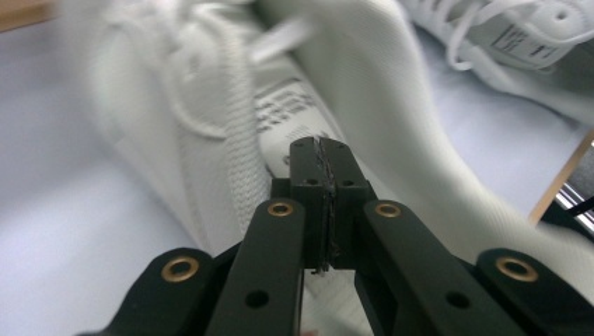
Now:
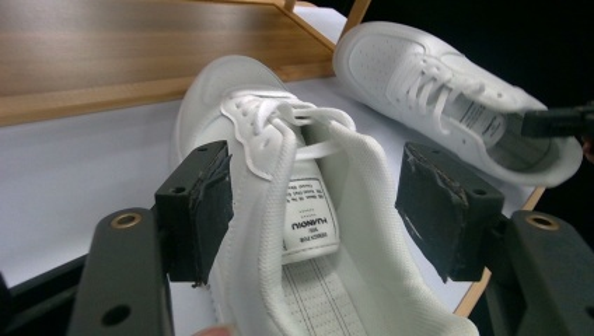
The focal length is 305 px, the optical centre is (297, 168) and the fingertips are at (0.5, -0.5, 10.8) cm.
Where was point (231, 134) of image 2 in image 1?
[135, 59]
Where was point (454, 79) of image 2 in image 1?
out of view
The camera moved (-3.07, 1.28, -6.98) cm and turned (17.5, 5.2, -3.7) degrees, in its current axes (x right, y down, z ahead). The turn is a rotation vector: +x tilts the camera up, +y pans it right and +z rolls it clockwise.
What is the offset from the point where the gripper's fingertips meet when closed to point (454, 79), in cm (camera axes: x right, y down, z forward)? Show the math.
Match in image 1: out of view, so can't triangulate
Depth ~ 30.6 cm
Right of the camera ~ 15.9 cm
Down from the camera ~ -9.0 cm
Offset = (right, down, depth) - fingertips = (15.9, -9.0, 30.6) - (0.5, -0.5, 10.8) = (15.4, -8.5, 19.8) cm
Between the fingers? no
